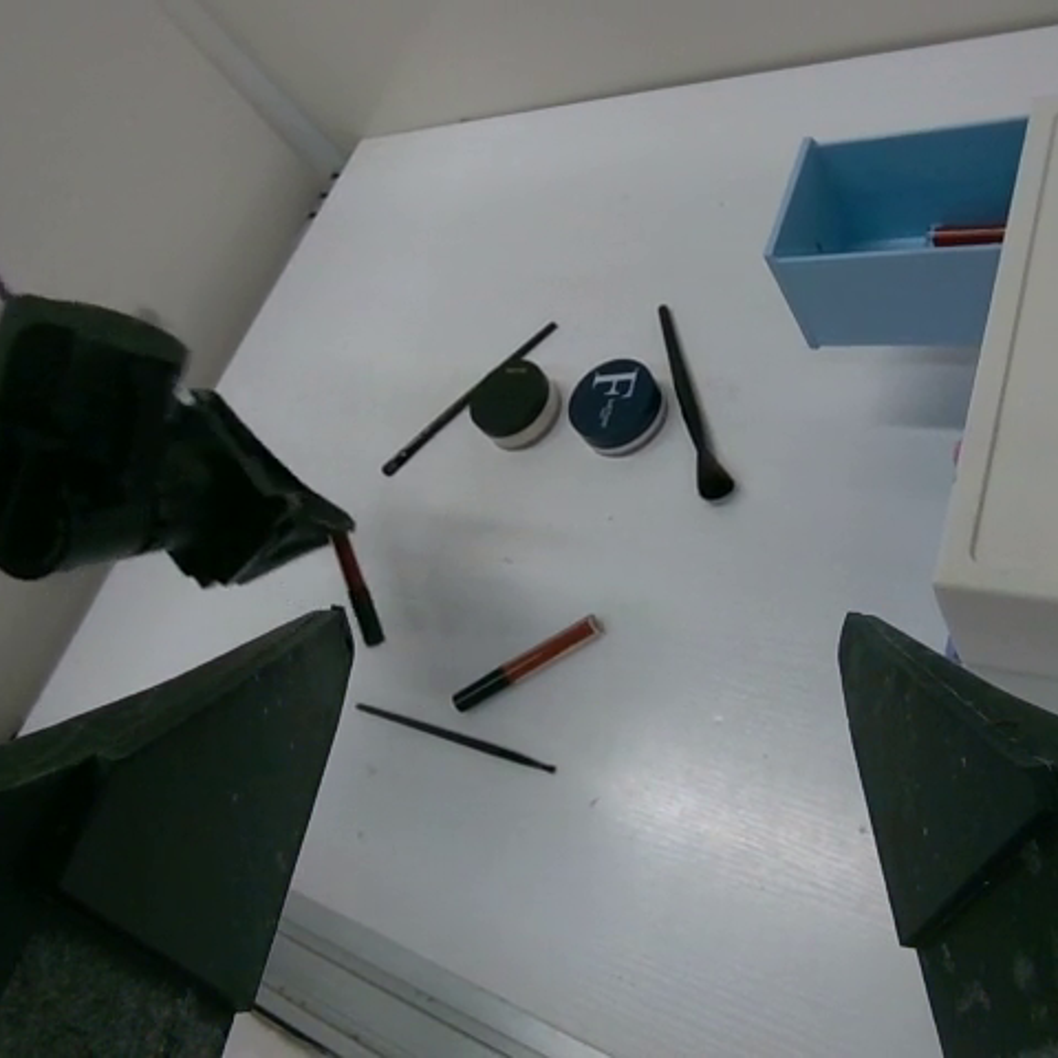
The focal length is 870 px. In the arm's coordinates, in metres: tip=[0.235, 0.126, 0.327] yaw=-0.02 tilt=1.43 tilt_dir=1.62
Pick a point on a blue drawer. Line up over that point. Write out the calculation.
Blue drawer: pixel (902, 283)
Going straight down, the gripper lands at: (916, 889)
Error right in the picture ≈ 0.055 m
Error up in the picture ≈ 0.230 m
Picture right, in the arm's axes = (cos(yaw), sin(yaw)) = (cos(-0.02), sin(-0.02)) = (1.000, -0.020)
Picture up, in the arm's axes = (-sin(yaw), cos(yaw)) = (0.020, 1.000)
Move = error right * picture right + error up * picture up = 0.055 * (1.000, -0.020) + 0.230 * (0.020, 1.000) = (0.060, 0.229) m
New position = tip + move = (0.235, 0.126) + (0.060, 0.229) = (0.295, 0.355) m
Distance to move = sqrt(0.060^2 + 0.229^2) = 0.237 m
Already lined up (within 0.02 m)? 0.237 >= 0.02, so no
